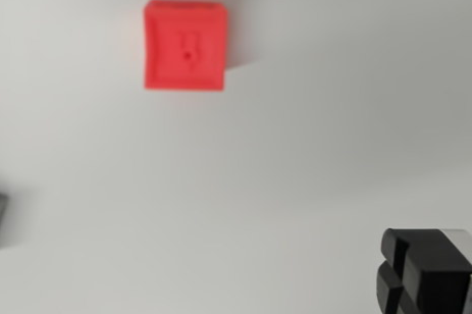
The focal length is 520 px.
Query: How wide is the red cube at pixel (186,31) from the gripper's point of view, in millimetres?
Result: 52
